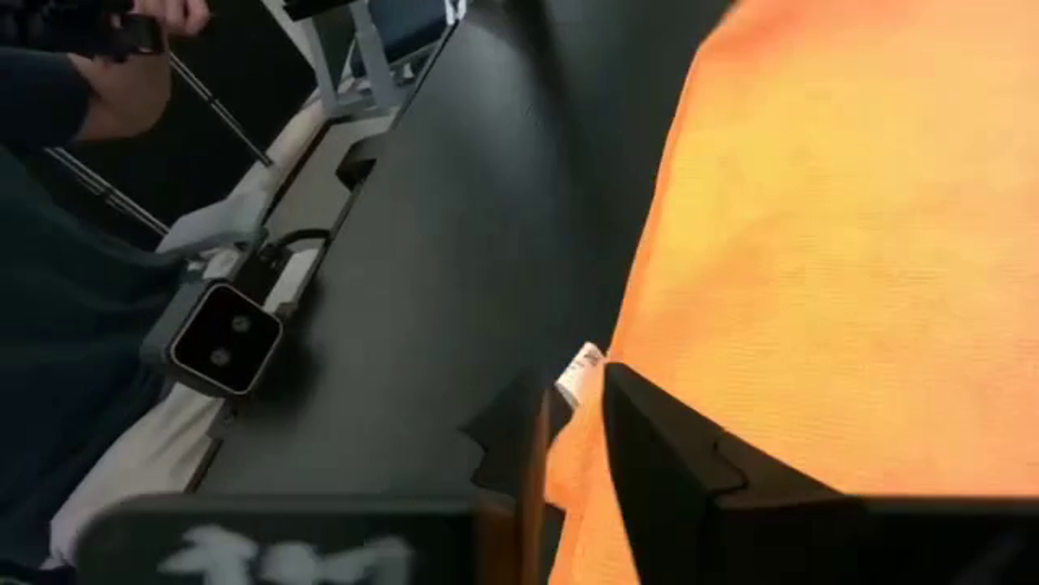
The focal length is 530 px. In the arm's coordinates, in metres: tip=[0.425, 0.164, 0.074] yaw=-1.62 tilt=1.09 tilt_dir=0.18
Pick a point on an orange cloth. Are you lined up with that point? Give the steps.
Orange cloth: at (832, 309)
Spot straight below the gripper: (652, 493)
Offset right in the picture ~ 0.068 m
Offset up in the picture ~ 0.049 m
Picture right, in the arm's axes = (cos(yaw), sin(yaw)) = (cos(-1.62), sin(-1.62)) = (-0.049, -0.999)
Picture up, in the arm's axes = (-sin(yaw), cos(yaw)) = (0.999, -0.049)
Move = offset right * picture right + offset up * picture up = 0.068 * (-0.049, -0.999) + 0.049 * (0.999, -0.049) = (0.046, -0.070) m
Target = tip + move = (0.425, 0.164) + (0.046, -0.070) = (0.471, 0.094) m
Length of the move = sqrt(0.046**2 + (-0.070)**2) = 0.084 m
Lined up (within 0.02 m)? 0.084 >= 0.02, so no
